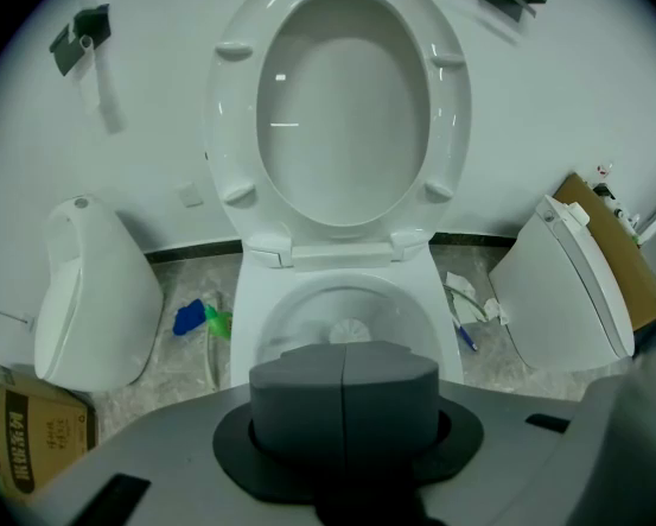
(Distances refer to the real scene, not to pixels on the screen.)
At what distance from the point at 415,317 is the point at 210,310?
1.697ft

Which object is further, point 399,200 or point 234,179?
point 399,200

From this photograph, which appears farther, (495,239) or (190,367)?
(495,239)

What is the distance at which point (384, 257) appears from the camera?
0.305 m

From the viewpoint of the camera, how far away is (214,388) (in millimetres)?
481

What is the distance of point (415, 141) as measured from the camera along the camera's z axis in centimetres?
20.9

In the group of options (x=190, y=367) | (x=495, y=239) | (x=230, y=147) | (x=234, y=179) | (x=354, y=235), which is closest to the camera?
(x=230, y=147)

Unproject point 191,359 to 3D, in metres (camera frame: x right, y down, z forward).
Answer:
(-0.548, 0.361, 0.562)

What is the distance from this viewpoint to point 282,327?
0.329 metres

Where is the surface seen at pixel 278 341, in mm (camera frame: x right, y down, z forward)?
(-95, 144, 311)

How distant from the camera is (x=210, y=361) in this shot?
1.760ft

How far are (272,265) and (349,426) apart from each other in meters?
0.287

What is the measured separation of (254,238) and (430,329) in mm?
325

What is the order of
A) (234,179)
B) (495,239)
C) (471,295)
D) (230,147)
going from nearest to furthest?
(230,147)
(234,179)
(471,295)
(495,239)

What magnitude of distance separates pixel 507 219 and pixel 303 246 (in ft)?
3.719

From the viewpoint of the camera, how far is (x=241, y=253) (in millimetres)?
861

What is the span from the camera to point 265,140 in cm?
20.3

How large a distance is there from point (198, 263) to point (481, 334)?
1395mm

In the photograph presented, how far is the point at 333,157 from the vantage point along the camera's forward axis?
257mm

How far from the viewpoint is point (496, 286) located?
681 mm

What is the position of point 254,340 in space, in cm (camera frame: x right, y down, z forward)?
(-11.3, 11.4, 24.7)

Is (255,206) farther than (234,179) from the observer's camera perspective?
Yes

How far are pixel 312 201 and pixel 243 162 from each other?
0.115 metres
